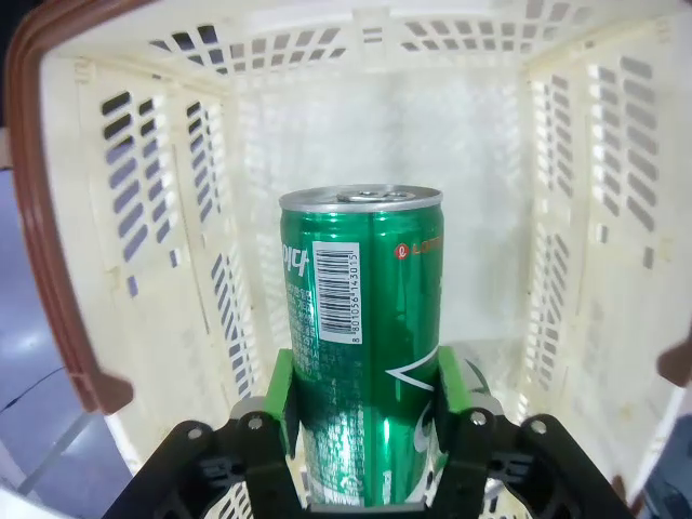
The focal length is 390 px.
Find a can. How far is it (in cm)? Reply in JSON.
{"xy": [361, 243], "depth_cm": 10.4}
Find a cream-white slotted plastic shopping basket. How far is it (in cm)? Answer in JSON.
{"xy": [167, 118], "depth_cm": 19.5}
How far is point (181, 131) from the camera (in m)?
0.21
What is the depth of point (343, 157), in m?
0.29
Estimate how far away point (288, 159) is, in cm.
28.9
